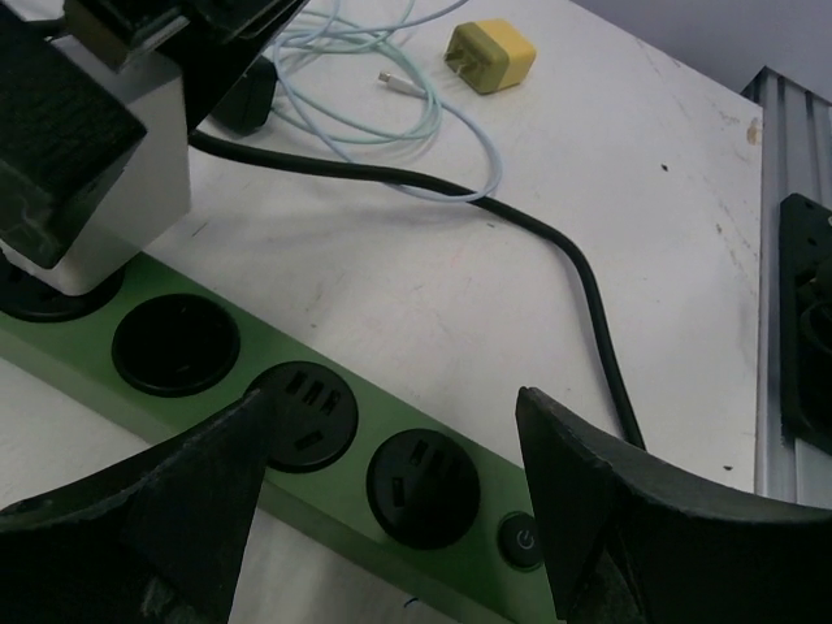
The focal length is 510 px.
[request] which direction does the power button need to be dragged to reach the socket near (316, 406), right or left?
[reply] left
[request] If the yellow charger is moved to line up with the still gripper, must that move be to the right? True or false?
[reply] false
[request] With the socket as the destination, does the yellow charger travel closer to the camera or farther from the camera?
[reply] closer
[request] If the yellow charger were pushed to the power button, would it move closer to the viewer or farther from the viewer?
[reply] closer
